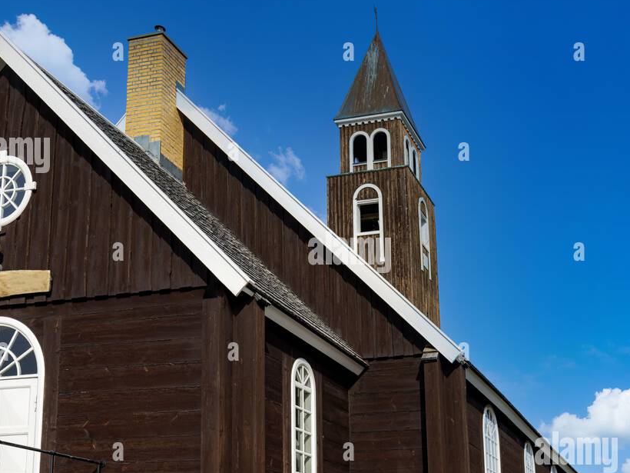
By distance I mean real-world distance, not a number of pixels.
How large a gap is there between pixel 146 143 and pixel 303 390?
22.6ft

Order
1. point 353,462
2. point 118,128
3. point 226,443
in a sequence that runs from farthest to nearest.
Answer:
1. point 118,128
2. point 353,462
3. point 226,443

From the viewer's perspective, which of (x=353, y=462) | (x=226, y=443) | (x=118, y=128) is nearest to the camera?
(x=226, y=443)

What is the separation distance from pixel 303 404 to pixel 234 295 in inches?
118

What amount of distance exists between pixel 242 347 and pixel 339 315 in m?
4.94

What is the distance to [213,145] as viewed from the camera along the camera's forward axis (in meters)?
19.4

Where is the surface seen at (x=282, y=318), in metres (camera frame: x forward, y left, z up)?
(13.97, 0.48, -1.19)

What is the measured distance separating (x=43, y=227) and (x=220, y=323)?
333cm

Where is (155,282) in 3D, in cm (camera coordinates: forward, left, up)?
(1339, 221, -64)

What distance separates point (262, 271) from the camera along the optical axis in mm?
17303

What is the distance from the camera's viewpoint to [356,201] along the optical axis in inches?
1175

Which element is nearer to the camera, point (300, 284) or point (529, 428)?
point (300, 284)

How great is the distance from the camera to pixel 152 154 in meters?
19.2

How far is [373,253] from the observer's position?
28985 mm

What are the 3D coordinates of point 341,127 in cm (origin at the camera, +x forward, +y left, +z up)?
(3096, -86, 349)

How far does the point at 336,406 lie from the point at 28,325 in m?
5.36

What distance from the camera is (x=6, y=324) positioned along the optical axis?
14012 mm

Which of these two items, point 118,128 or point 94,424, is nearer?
point 94,424

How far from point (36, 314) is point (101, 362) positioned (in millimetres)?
1328

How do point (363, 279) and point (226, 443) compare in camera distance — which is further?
point (363, 279)

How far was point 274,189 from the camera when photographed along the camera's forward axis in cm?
1851

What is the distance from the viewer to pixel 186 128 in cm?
1983

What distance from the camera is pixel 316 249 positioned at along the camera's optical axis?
17.9m
